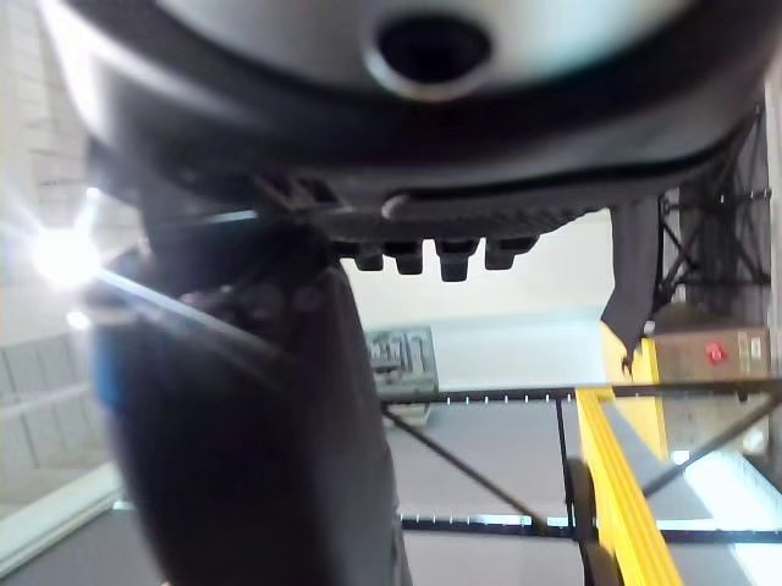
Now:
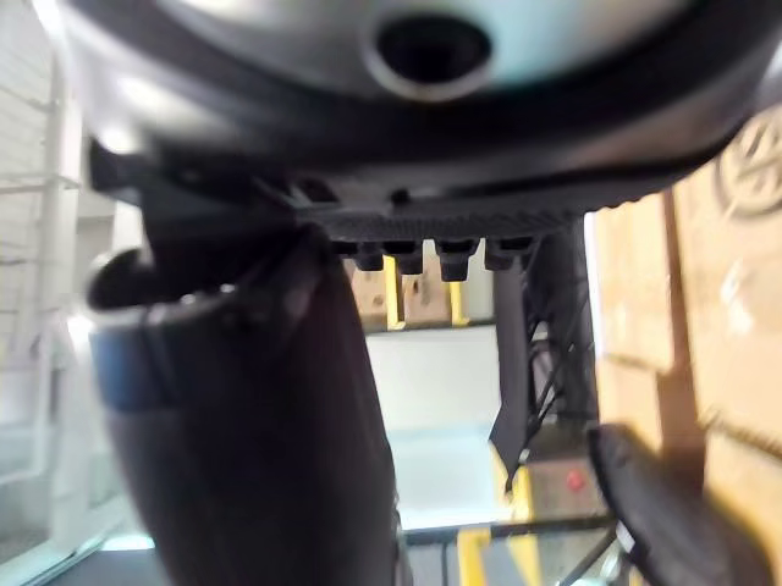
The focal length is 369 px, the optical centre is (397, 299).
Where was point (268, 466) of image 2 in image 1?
on the gripper
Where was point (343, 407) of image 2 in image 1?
on the gripper
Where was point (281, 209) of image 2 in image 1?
on the gripper
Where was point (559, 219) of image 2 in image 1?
on the gripper
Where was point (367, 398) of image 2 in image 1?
on the gripper
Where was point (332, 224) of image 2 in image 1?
on the gripper
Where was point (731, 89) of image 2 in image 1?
on the gripper
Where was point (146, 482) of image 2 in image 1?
on the gripper
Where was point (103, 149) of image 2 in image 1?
on the gripper
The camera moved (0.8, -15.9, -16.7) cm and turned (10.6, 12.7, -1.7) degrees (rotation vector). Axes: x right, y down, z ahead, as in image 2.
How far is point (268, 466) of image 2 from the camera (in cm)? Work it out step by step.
Match in image 1: it moves with the camera, so can't triangulate
Depth by eye ≈ 6.1 cm
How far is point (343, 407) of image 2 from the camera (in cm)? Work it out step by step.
Match in image 1: it moves with the camera, so can't triangulate
Depth by eye ≈ 7.3 cm
